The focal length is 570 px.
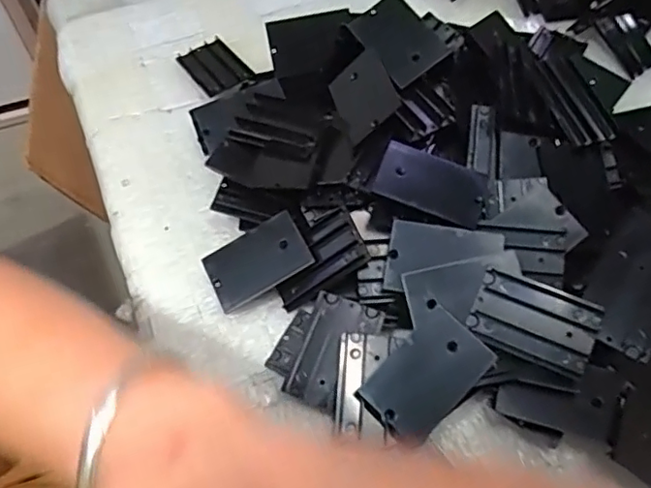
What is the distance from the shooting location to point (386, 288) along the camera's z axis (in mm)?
289

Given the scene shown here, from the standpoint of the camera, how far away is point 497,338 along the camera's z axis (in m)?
0.264

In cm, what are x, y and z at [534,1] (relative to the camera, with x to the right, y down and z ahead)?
(15.8, -18.3, 43.2)

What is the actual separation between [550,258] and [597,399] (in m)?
0.069

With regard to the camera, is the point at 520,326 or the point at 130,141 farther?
the point at 130,141

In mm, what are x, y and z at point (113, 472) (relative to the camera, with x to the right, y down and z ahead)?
(-59, 64, 161)

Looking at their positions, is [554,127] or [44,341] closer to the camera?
[44,341]

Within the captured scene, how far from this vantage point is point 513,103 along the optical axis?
30.2 centimetres

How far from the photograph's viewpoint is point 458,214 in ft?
0.951

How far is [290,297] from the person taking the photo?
30.5cm

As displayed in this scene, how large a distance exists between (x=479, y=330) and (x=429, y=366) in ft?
0.094

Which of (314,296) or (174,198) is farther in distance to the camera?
(174,198)

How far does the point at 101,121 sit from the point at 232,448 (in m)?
0.289

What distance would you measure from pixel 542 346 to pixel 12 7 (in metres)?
1.663

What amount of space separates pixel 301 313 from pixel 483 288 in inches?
3.76

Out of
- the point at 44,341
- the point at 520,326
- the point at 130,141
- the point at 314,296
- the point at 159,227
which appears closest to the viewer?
the point at 44,341

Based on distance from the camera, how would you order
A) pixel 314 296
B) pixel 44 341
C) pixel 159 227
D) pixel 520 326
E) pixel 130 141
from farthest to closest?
1. pixel 130 141
2. pixel 159 227
3. pixel 314 296
4. pixel 520 326
5. pixel 44 341

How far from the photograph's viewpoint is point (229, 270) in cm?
31.1

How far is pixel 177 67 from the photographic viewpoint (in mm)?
406

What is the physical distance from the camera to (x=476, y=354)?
0.261m

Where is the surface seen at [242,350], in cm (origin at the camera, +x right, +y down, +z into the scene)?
(-4.3, 5.5, 29.6)

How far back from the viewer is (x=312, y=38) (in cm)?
37.1

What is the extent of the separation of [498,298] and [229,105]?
0.196 meters
